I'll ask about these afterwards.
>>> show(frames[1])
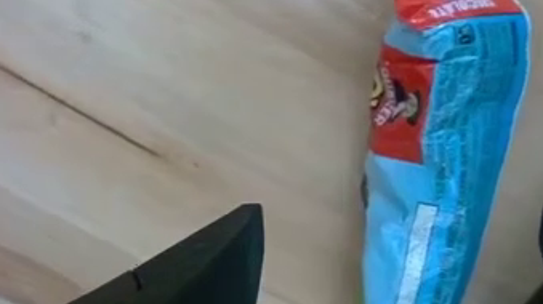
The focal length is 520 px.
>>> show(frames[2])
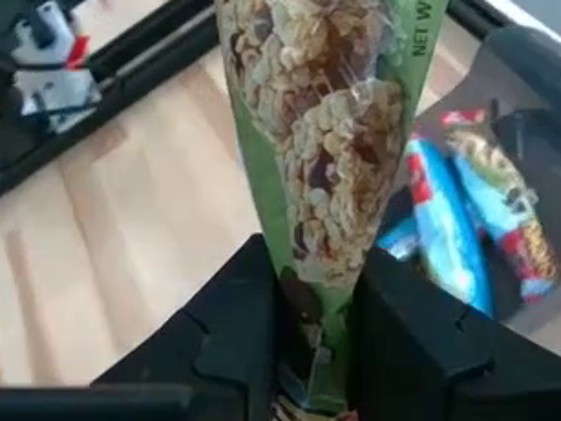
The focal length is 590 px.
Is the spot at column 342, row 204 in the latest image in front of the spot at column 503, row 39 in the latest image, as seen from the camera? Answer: yes
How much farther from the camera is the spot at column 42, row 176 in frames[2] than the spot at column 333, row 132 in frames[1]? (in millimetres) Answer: 395
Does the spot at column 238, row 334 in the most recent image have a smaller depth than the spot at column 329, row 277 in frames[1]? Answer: yes
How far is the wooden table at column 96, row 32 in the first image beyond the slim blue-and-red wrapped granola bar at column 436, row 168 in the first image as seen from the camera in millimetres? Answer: 31
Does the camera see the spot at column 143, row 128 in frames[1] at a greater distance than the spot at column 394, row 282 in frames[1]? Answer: yes
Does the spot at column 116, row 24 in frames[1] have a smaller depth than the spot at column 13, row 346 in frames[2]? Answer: yes
